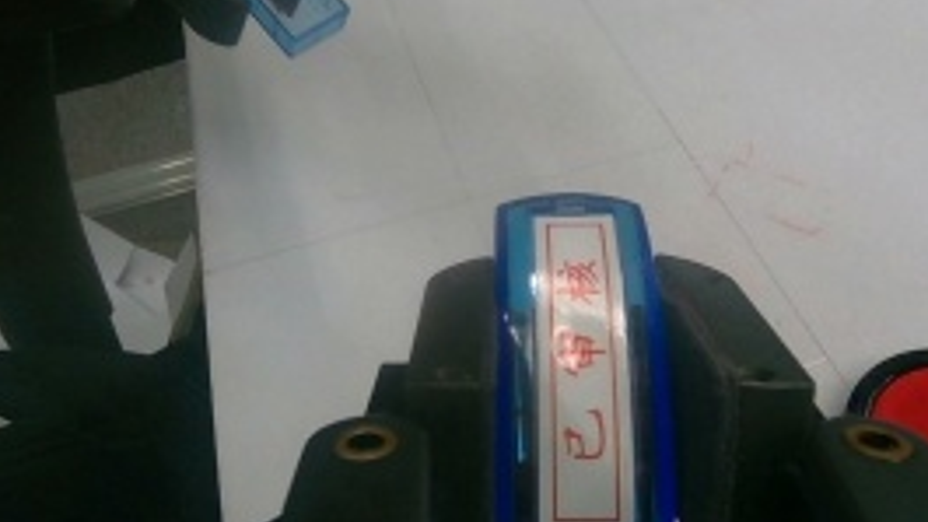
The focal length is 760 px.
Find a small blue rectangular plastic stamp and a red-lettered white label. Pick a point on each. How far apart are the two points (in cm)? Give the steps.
Small blue rectangular plastic stamp: pixel (583, 348), depth ≈ 9.0 cm
Red-lettered white label: pixel (586, 446), depth ≈ 8.6 cm
Difference in the image plane ≈ 1.1 cm
Depth difference = 9.0 − 8.6 = 0.4 cm
Total distance = √(difference in the image plane² + depth difference²) = √(1.1² + 0.4²) = 1.2 cm
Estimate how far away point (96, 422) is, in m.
0.301
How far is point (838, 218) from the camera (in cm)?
28.5
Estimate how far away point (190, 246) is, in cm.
107.5
